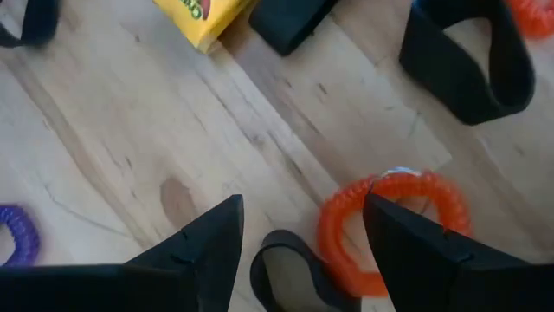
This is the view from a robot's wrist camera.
Camera's view: is rightward or leftward the way to push the orange coil at [399, 185] so it ends up touching the yellow packet at [201, 16]?
leftward
If a gradient fades the image to black at its bottom edge, which of the orange coil at [399, 185] or the yellow packet at [201, 16] would be dimmed more?
the orange coil
If you stood where the camera is, facing the same way, which way, left or right, would you turn your head to look straight at the orange coil at [399, 185]?
right
